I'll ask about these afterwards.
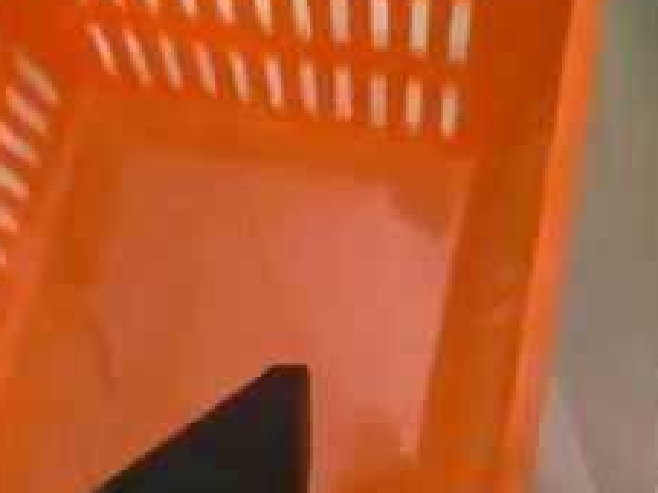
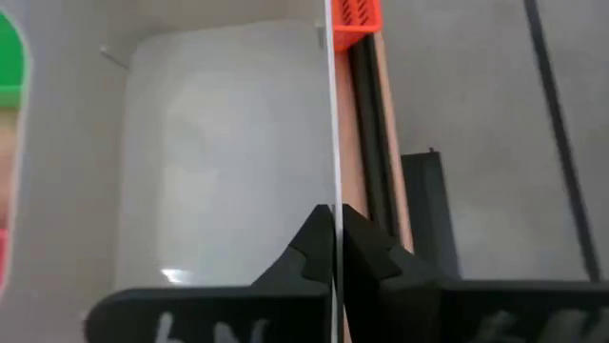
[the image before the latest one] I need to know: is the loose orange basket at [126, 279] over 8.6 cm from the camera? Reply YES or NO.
YES.

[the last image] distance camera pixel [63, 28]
14.8 cm.

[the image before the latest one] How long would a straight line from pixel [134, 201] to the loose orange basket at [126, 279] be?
1.7 cm.

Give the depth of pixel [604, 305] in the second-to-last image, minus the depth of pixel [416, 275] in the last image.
13.5 cm.

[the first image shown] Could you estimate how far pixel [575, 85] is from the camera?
14.4 cm.

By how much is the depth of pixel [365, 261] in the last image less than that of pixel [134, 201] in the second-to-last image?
13.6 cm.

